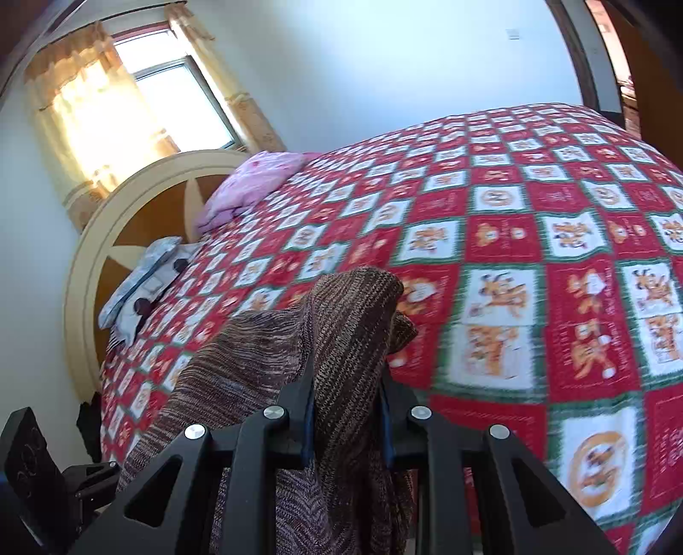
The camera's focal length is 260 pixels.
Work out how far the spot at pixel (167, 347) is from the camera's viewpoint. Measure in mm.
around 470 millimetres
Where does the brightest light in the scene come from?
Daylight through the window
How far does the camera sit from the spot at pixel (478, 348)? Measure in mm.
around 190 millimetres
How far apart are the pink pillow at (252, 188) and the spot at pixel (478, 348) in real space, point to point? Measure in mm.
around 1167 millimetres
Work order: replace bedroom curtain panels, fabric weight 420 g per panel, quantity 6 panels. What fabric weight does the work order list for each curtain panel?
420 g
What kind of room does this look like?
It looks like a bedroom with a large bed near a curtained window.
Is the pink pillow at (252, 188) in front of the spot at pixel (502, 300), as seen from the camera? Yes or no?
no
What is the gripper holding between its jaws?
A brown knitted-looking cloth
